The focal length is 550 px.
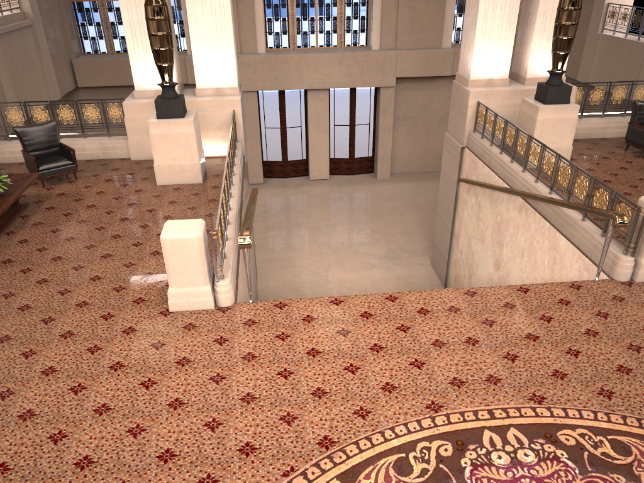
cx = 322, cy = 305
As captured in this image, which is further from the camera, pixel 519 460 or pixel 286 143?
pixel 286 143

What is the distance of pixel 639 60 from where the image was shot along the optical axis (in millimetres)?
12667

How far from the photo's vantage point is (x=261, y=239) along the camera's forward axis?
13.8 m

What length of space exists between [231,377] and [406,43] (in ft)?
45.5

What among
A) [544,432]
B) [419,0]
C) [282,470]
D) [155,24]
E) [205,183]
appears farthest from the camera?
[419,0]

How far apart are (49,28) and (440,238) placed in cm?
1083

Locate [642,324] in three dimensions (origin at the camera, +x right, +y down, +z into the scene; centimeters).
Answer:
(302, 18, 523)

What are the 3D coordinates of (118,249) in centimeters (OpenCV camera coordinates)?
(-246, -67, 669)

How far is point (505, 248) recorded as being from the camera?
860 centimetres

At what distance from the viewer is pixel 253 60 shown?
15107mm

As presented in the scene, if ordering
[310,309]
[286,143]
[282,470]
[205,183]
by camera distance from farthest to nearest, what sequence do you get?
[286,143] → [205,183] → [310,309] → [282,470]

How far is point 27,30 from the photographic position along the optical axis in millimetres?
12551

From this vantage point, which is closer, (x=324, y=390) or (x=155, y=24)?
(x=324, y=390)

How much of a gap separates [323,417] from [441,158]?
15.2m

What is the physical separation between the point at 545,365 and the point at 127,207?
5907 millimetres

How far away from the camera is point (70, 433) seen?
412 centimetres

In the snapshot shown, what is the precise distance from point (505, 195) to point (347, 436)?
5774 mm

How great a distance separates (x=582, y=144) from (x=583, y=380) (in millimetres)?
7045

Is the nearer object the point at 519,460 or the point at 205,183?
the point at 519,460

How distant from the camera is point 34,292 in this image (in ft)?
19.2

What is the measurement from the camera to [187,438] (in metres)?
4.06

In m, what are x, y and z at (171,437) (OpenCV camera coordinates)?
(-1.11, 0.97, 4.07)

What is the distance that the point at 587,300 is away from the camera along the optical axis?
5595mm
